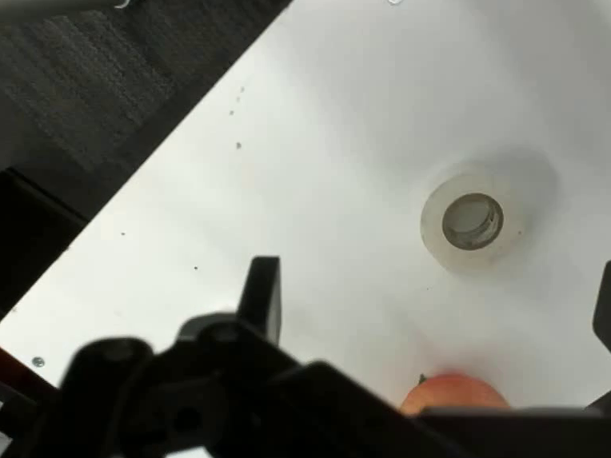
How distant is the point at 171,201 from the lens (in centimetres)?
32.5

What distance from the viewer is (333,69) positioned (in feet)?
0.970

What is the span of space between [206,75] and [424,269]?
83.8cm

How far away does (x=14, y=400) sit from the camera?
76.3cm

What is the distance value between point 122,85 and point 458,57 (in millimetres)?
914

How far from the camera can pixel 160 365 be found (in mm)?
109

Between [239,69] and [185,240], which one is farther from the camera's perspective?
[185,240]

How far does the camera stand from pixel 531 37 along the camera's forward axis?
28.5 centimetres

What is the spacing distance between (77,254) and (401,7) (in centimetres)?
22.1

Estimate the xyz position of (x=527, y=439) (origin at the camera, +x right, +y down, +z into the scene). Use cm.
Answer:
(3.4, 3.2, 8.7)

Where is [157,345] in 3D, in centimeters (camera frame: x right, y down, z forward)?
(-9.0, 7.1, 35.8)

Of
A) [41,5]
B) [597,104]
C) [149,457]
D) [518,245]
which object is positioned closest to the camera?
[149,457]

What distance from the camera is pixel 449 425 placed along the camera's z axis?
0.088 metres

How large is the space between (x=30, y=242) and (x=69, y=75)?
0.312 m

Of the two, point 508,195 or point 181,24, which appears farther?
point 181,24

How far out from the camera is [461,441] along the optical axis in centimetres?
8.3

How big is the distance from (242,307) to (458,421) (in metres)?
0.055

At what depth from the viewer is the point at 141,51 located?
41.99 inches

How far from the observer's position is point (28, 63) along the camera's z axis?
1.084 meters

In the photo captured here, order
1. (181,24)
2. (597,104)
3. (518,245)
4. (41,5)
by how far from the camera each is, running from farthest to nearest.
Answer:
(181,24)
(41,5)
(518,245)
(597,104)

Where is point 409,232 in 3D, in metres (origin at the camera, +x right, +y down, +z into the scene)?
(0.057, 0.002, 0.323)
